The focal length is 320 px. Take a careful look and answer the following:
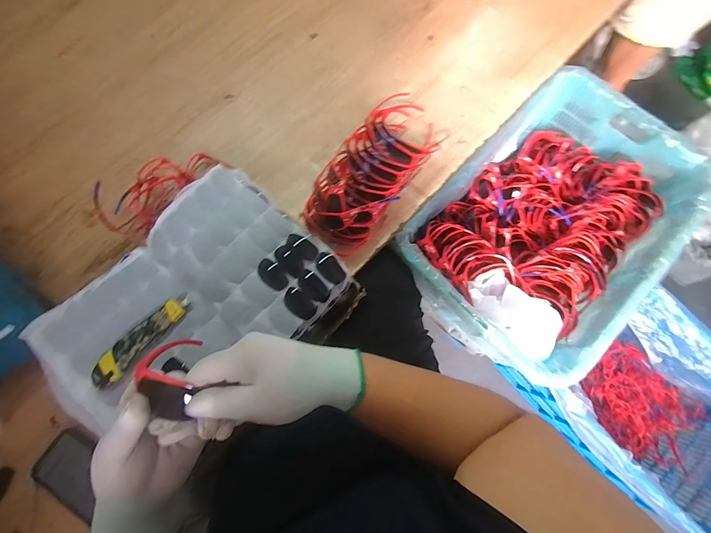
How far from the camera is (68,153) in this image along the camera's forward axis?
2.139 ft

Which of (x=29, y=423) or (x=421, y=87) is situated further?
(x=421, y=87)

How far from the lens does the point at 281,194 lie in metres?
0.654

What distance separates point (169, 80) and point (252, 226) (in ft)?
1.616

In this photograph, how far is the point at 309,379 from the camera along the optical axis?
287mm

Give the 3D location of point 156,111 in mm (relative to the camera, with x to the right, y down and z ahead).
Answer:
(-443, -347, 719)

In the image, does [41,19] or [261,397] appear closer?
[261,397]

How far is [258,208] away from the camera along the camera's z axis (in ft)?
1.735

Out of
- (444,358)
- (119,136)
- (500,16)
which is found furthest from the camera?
(444,358)

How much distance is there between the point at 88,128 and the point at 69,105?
8.0 cm

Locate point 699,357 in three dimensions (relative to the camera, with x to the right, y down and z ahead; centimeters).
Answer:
(108.5, 28.5, 99.3)

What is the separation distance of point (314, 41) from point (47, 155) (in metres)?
0.600

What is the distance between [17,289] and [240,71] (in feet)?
1.963

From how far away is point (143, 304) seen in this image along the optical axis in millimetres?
499

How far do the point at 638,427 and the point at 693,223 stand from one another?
88.3 centimetres

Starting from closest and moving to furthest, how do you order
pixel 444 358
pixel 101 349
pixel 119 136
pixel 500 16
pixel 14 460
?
pixel 101 349
pixel 14 460
pixel 119 136
pixel 500 16
pixel 444 358

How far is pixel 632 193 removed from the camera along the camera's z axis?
80.3cm

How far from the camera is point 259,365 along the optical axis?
10.93 inches

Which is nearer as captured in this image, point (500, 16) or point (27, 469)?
point (27, 469)

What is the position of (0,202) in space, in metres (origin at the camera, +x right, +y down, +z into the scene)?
(-0.669, -0.121, 0.621)

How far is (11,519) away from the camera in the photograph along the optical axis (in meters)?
0.514

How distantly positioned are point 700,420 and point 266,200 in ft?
5.447

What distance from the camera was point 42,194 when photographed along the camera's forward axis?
2.035 ft
